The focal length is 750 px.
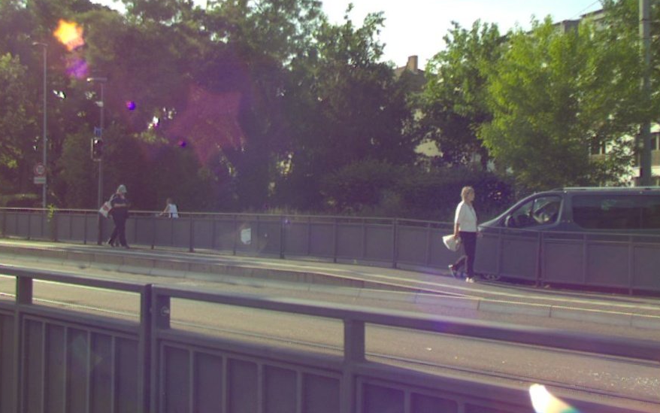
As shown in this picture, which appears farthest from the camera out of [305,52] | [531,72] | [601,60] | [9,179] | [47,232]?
[9,179]

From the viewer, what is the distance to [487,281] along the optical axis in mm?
14157

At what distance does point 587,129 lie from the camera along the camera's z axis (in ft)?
88.5

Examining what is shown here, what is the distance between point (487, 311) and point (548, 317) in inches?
33.6

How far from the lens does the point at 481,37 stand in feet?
116

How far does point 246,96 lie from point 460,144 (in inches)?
392

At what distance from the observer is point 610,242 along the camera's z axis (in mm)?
14460

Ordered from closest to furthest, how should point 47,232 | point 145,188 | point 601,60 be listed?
point 47,232 → point 601,60 → point 145,188

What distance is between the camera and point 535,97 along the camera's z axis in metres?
25.1

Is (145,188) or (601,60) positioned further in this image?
(145,188)

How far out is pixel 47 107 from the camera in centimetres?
4911

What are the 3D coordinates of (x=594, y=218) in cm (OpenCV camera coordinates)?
(490, 20, 1490)

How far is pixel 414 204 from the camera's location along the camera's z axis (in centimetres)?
2647

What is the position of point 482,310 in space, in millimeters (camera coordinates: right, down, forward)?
(2121, 1426, 11128)

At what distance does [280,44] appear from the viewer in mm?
29340

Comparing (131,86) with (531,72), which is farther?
(131,86)

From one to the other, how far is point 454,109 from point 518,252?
1911 cm

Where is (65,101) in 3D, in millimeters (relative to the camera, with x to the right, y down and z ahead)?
(-18344, -7124, 50057)

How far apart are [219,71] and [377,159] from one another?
7996 mm

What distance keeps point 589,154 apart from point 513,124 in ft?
17.6

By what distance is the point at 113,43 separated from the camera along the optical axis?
29.7 metres

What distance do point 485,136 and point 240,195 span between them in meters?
12.7

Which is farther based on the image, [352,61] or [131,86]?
[352,61]
